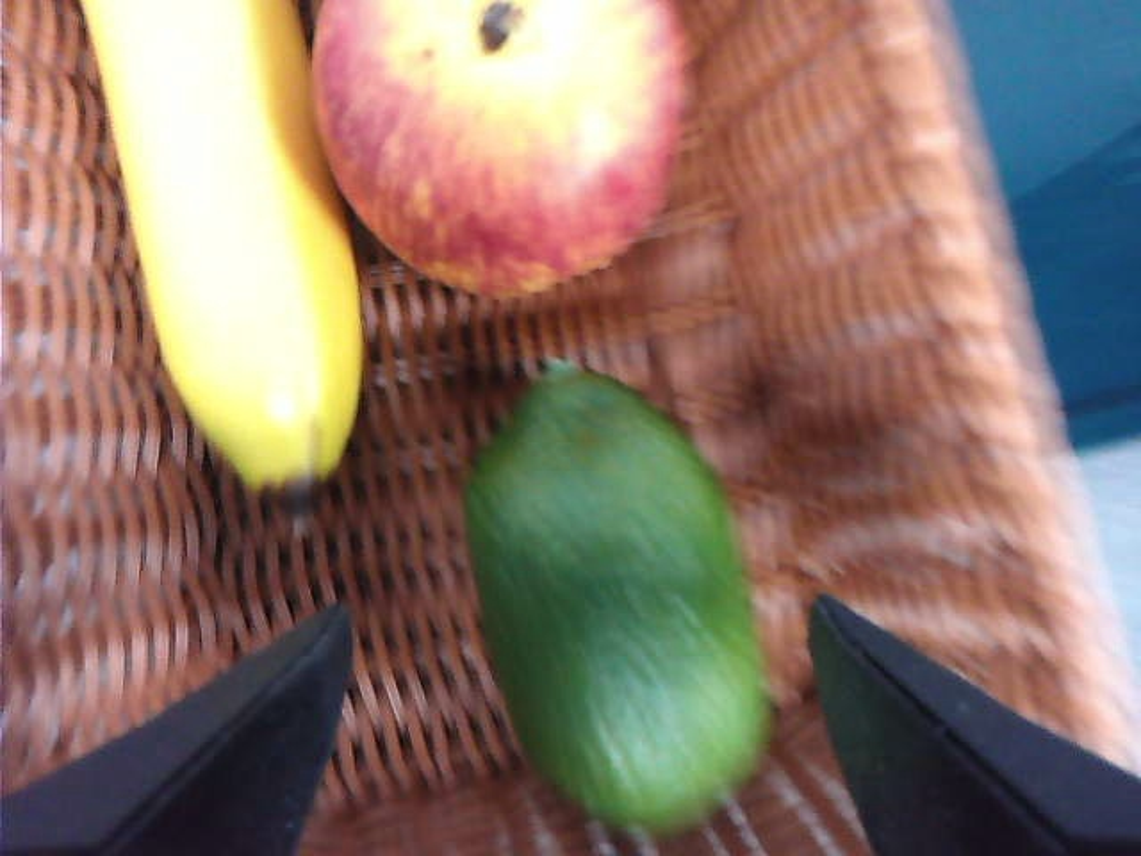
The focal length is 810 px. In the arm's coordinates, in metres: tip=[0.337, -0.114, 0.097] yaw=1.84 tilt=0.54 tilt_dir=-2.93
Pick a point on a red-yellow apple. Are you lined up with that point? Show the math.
Red-yellow apple: pixel (498, 134)
Going straight down, the gripper lands at: (587, 619)
Error right in the image ≈ -0.015 m
Error up in the image ≈ 0.080 m
Image right, in the arm's axes = (cos(yaw), sin(yaw)) = (cos(1.84), sin(1.84)) = (-0.266, 0.964)
Image up, in the arm's axes = (-sin(yaw), cos(yaw)) = (-0.964, -0.266)
Move = error right × image right + error up × image up = -0.015 × (-0.266, 0.964) + 0.080 × (-0.964, -0.266) = (-0.073, -0.036) m
Goal = tip + move = (0.337, -0.114) + (-0.073, -0.036) = (0.264, -0.150) m
Distance to move = √((-0.073)² + (-0.036)²) = 0.081 m
Lined up (within 0.02 m)? 0.081 ≥ 0.02, so no
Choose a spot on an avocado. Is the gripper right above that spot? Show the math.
Avocado: pixel (615, 596)
Going straight down, the gripper lands at: (587, 619)
Error right in the image ≈ 0.004 m
Error up in the image ≈ 0.004 m
Image right, in the arm's axes = (cos(yaw), sin(yaw)) = (cos(1.84), sin(1.84)) = (-0.266, 0.964)
Image up, in the arm's axes = (-sin(yaw), cos(yaw)) = (-0.964, -0.266)
Move = error right × image right + error up × image up = 0.004 × (-0.266, 0.964) + 0.004 × (-0.964, -0.266) = (-0.005, 0.003) m
Goal = tip + move = (0.337, -0.114) + (-0.005, 0.003) = (0.332, -0.111) m
Distance to move = √((-0.005)² + 0.003²) = 0.006 m
Lined up (within 0.02 m)? 0.006 < 0.02, so yes
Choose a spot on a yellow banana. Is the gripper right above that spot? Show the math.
Yellow banana: pixel (234, 232)
Going straight down, the gripper lands at: (587, 619)
Error right in the image ≈ -0.065 m
Error up in the image ≈ 0.071 m
Image right, in the arm's axes = (cos(yaw), sin(yaw)) = (cos(1.84), sin(1.84)) = (-0.266, 0.964)
Image up, in the arm's axes = (-sin(yaw), cos(yaw)) = (-0.964, -0.266)
Move = error right × image right + error up × image up = -0.065 × (-0.266, 0.964) + 0.071 × (-0.964, -0.266) = (-0.051, -0.082) m
Goal = tip + move = (0.337, -0.114) + (-0.051, -0.082) = (0.286, -0.196) m
Distance to move = √((-0.051)² + (-0.082)²) = 0.097 m
Lined up (within 0.02 m)? 0.097 ≥ 0.02, so no
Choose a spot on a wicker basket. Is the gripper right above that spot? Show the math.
Wicker basket: pixel (858, 357)
Going straight down, the gripper lands at: (587, 619)
Error right in the image ≈ 0.056 m
Error up in the image ≈ 0.051 m
Image right, in the arm's axes = (cos(yaw), sin(yaw)) = (cos(1.84), sin(1.84)) = (-0.266, 0.964)
Image up, in the arm's axes = (-sin(yaw), cos(yaw)) = (-0.964, -0.266)
Move = error right × image right + error up × image up = 0.056 × (-0.266, 0.964) + 0.051 × (-0.964, -0.266) = (-0.064, 0.040) m
Goal = tip + move = (0.337, -0.114) + (-0.064, 0.040) = (0.273, -0.074) m
Distance to move = √((-0.064)² + 0.040²) = 0.075 m
Lined up (within 0.02 m)? 0.075 ≥ 0.02, so no
